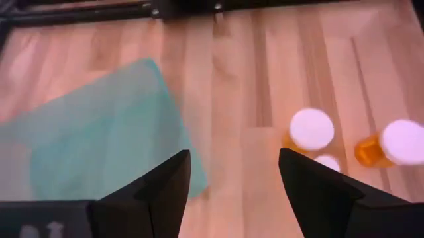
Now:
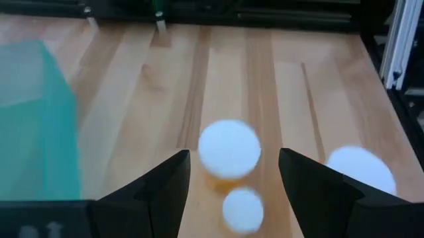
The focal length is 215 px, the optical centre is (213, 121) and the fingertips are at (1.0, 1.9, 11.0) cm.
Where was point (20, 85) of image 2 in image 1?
[132, 90]
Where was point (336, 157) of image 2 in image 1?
[389, 132]
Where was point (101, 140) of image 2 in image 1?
[199, 124]
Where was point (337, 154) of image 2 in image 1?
[390, 129]
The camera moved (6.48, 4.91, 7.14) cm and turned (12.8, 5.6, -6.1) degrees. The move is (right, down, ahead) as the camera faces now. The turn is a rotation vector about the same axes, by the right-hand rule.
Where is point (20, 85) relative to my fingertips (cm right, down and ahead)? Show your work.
Match in image 1: (132, 90)
Lens distortion: small
Without the rotation = (132, 90) rotated by (-12.8, -5.6, 6.1) degrees = (109, 128)
Parallax in x = 109 - 20 = 89 px
Pixels from centre = 109 - 213 = -104 px
Depth = (focal length * move right - pixels from centre * move ahead) / parallax = (215 * 6.48 - (-104) * 7.14) / 89 = (1393.2 - (-742.56)) / 89 = 2135.76 / 89 = 24.0 cm
Right of the camera: about -21.9 cm
Down from the camera: about -4.0 cm
Offset = (right, down, depth) - fingertips = (-21.9, -4.0, 24.0) - (1.0, 1.9, 11.0) = (-22.9, -5.9, 13.0) cm
If I closed now, would that point be between the fingertips? no
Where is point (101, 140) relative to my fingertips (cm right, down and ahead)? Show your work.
Match in image 1: (199, 124)
Lens distortion: small
Without the rotation = (199, 124) rotated by (-12.8, -5.6, 6.1) degrees = (174, 171)
Parallax in x = 174 - 101 = 73 px
Pixels from centre = 174 - 213 = -39 px
Depth = (focal length * move right - pixels from centre * move ahead) / parallax = (215 * 6.48 - (-39) * 7.14) / 73 = (1393.2 - (-278.46)) / 73 = 1671.66 / 73 = 22.9 cm
Right of the camera: about -12.1 cm
Down from the camera: about 2.1 cm
Offset = (right, down, depth) - fingertips = (-12.1, 2.1, 22.9) - (1.0, 1.9, 11.0) = (-13.1, 0.2, 11.9) cm
If I closed now, would that point be between the fingertips? no
